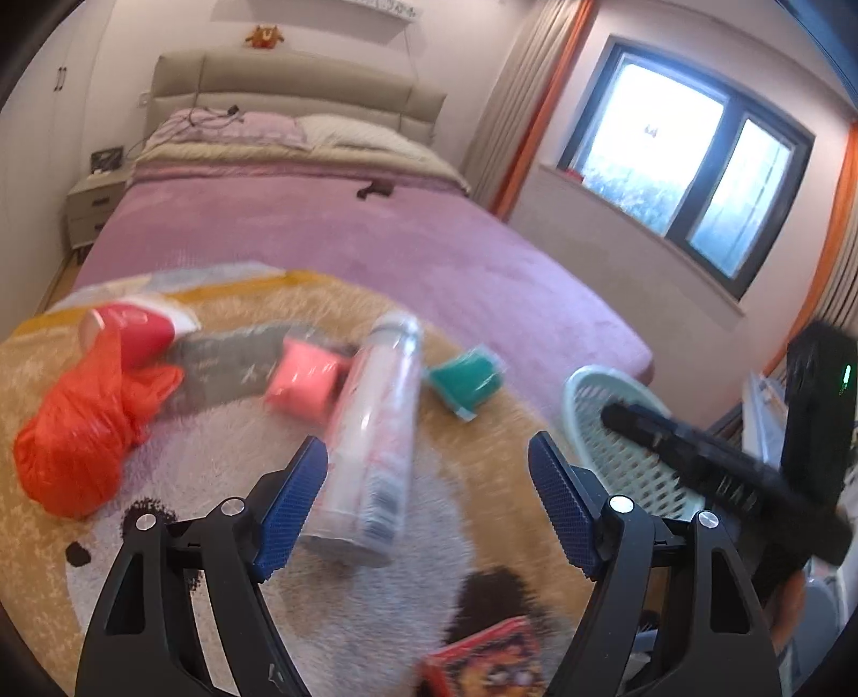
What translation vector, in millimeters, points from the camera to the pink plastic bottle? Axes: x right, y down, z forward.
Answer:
(-27, 40, 153)
